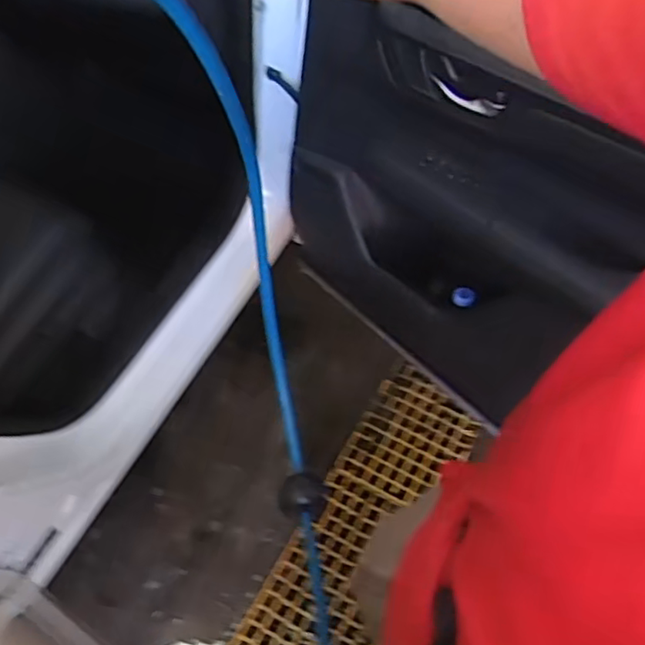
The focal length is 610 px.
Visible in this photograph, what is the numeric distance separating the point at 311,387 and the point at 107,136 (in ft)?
3.064

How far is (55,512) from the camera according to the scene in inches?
40.46

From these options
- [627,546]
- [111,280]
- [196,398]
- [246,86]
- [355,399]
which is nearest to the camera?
[627,546]

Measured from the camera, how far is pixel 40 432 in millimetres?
982

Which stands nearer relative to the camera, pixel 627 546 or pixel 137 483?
pixel 627 546

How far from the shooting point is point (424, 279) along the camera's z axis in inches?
44.96

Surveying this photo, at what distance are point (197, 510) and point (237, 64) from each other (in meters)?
1.026

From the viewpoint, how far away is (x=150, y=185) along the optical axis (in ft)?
5.178

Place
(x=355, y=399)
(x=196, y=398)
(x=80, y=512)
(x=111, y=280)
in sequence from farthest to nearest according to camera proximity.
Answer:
(x=355, y=399)
(x=196, y=398)
(x=111, y=280)
(x=80, y=512)

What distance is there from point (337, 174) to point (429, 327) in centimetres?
34.6

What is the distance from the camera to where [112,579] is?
1.398m

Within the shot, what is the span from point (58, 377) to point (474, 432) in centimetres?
104.8

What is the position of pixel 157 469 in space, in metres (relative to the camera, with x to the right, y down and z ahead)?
(-0.420, 0.376, 1.502)

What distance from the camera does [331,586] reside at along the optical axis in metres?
1.392

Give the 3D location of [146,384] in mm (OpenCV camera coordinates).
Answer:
(-347, 124, 1167)

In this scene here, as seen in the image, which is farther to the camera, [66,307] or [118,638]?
[118,638]

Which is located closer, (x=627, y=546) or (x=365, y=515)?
(x=627, y=546)

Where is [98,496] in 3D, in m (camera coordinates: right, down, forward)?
(-0.425, 0.331, 1.107)

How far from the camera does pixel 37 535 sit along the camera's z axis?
3.254 ft

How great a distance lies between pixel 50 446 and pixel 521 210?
83.2 centimetres

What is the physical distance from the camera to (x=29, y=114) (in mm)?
1406

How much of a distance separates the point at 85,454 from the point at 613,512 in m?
1.000

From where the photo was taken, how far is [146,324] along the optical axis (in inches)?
49.28
